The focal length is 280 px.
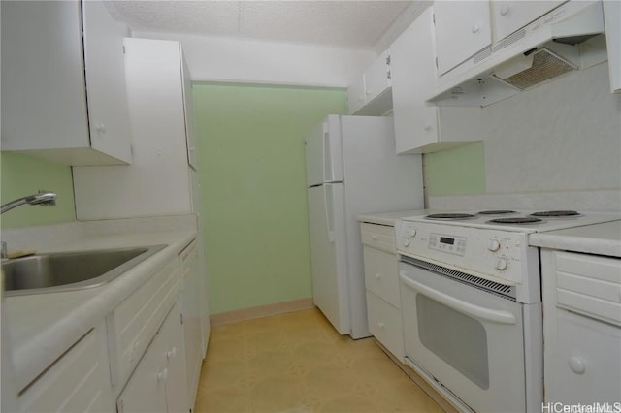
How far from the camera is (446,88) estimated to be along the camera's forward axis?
4.76ft

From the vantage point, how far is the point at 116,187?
5.98 feet

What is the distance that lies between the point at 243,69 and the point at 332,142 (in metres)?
1.21

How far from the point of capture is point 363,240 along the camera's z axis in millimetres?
2008

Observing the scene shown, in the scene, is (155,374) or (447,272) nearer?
(155,374)

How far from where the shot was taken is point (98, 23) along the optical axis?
4.52ft

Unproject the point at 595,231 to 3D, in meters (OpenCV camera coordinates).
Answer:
(0.86, 0.07, 0.84)

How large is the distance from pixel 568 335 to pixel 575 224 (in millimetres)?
371

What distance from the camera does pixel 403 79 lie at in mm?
1915

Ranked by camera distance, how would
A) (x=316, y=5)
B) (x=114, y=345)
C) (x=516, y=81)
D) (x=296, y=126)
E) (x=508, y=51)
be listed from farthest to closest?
(x=296, y=126) > (x=316, y=5) > (x=516, y=81) > (x=508, y=51) > (x=114, y=345)

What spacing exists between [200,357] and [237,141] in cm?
179

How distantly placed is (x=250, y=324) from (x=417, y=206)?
1784 mm

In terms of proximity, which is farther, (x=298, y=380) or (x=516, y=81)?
(x=298, y=380)

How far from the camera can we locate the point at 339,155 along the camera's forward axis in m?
2.07

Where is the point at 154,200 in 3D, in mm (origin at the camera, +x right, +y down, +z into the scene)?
(-1046, -42, 1866)

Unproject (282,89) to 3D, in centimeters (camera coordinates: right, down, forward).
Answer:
(-27, -115, 274)

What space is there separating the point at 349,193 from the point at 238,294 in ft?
4.73

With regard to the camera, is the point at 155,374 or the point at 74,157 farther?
the point at 74,157

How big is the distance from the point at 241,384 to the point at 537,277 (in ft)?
5.41

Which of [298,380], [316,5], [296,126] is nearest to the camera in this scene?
[298,380]

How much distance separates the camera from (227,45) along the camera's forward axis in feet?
8.25

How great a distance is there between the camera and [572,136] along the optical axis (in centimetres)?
129

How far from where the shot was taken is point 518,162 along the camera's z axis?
1548mm
